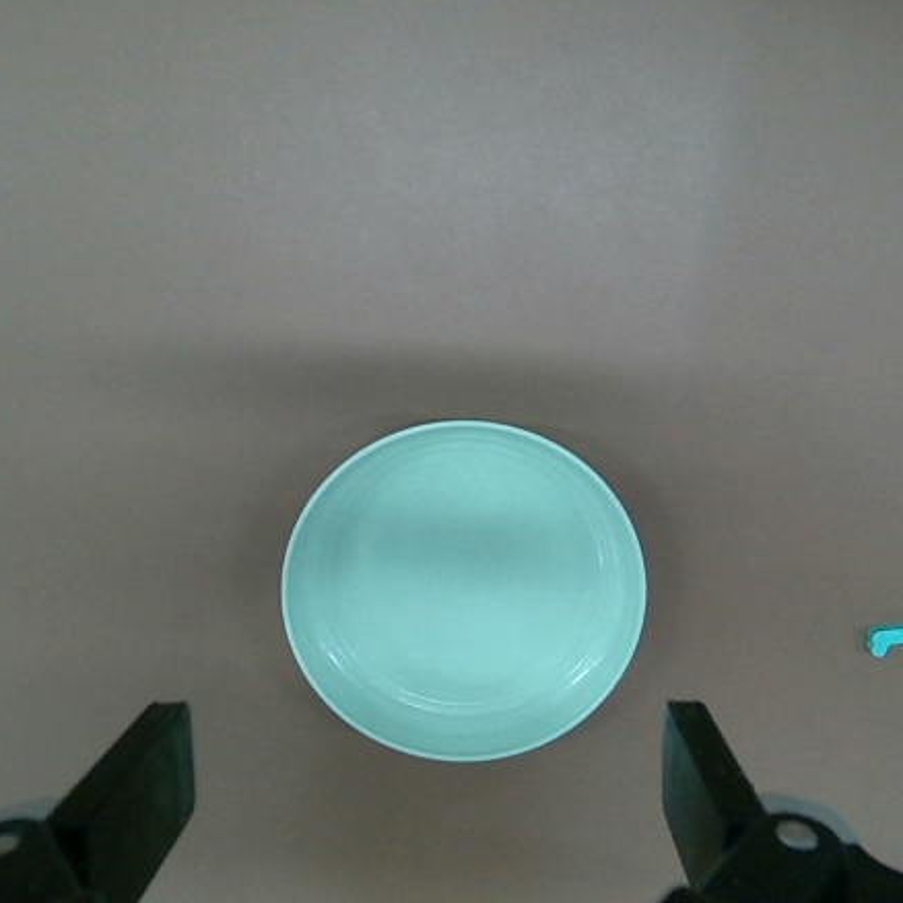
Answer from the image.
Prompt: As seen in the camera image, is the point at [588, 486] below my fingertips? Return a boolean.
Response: false

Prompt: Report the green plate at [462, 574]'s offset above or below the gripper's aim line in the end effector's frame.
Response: down by 0.052 m

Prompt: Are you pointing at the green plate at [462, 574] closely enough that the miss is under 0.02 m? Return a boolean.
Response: false

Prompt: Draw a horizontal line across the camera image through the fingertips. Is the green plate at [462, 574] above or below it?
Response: above

